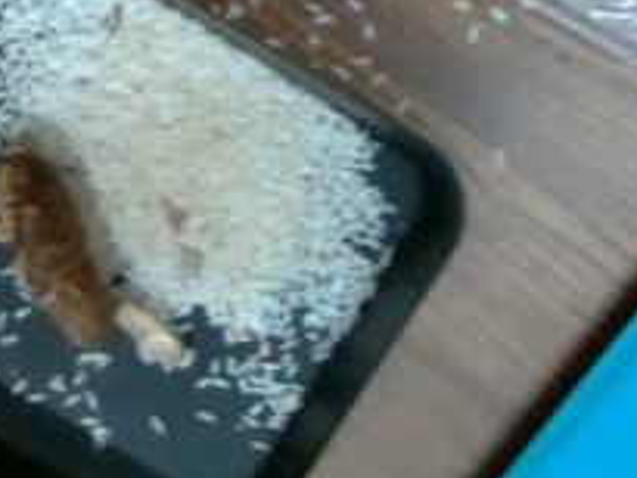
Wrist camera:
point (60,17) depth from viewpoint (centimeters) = 34
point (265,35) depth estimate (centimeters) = 35
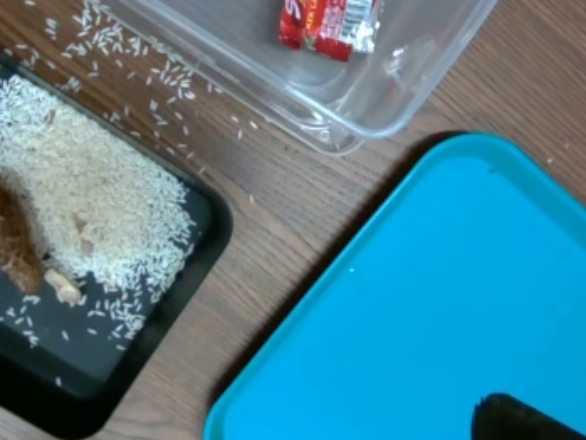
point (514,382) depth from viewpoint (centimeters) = 42
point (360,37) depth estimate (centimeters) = 35
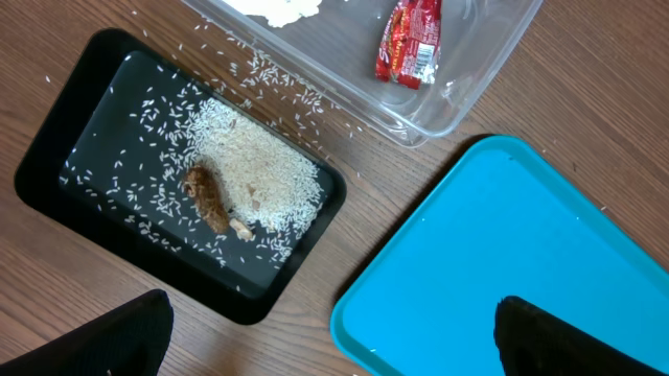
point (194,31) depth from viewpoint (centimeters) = 33
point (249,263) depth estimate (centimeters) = 37
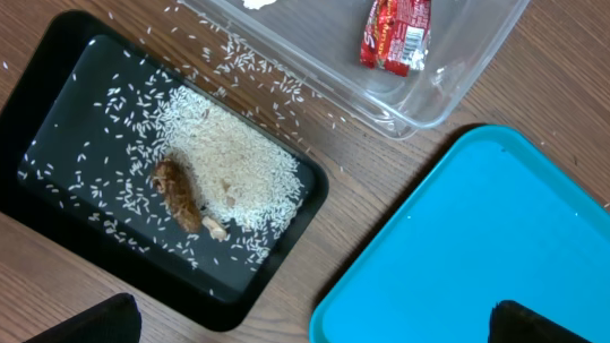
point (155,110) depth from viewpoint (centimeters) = 35
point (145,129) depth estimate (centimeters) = 35
